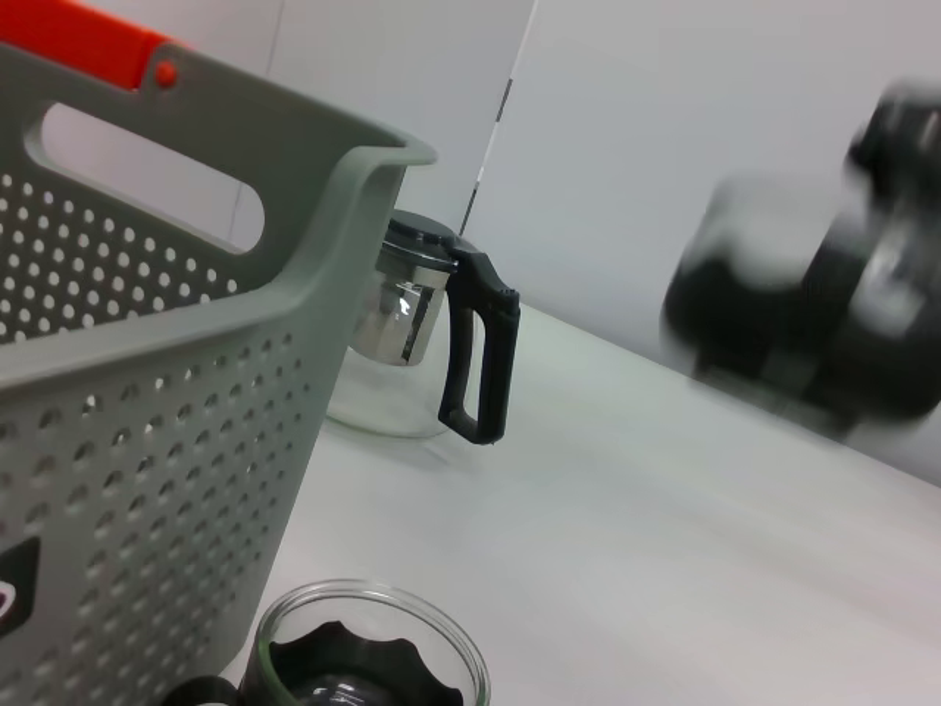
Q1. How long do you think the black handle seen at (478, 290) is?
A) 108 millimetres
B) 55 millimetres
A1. A

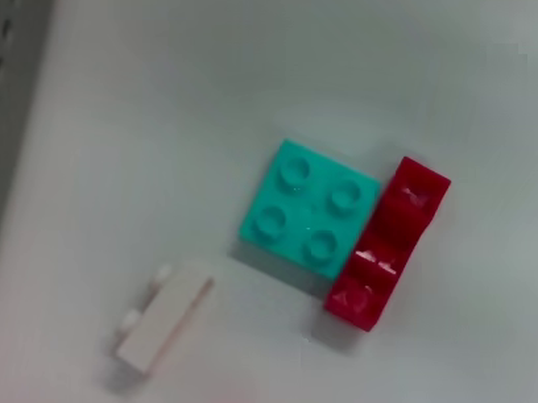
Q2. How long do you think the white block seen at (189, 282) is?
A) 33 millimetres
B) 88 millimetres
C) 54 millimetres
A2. A

